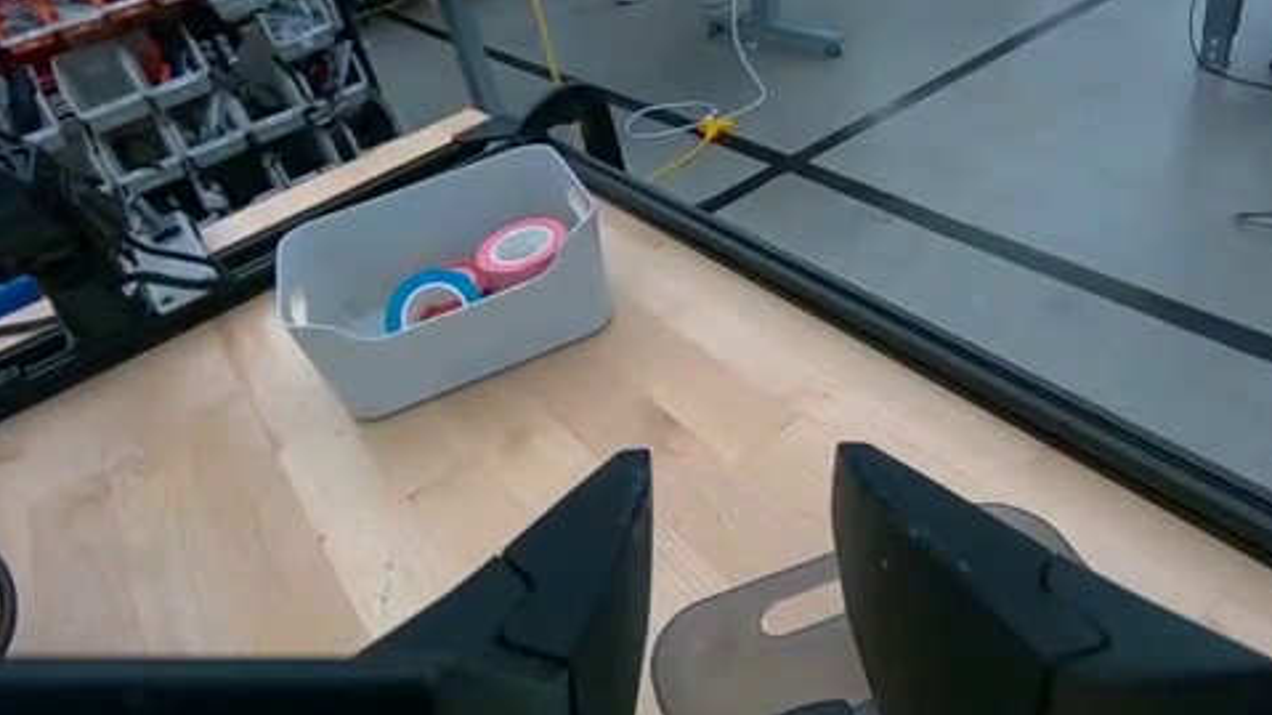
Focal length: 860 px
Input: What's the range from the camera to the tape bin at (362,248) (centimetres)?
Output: The tape bin at (362,248) appears at a camera distance of 59.5 centimetres.
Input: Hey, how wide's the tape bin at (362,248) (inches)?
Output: The width across the tape bin at (362,248) works out to 7.3 inches.
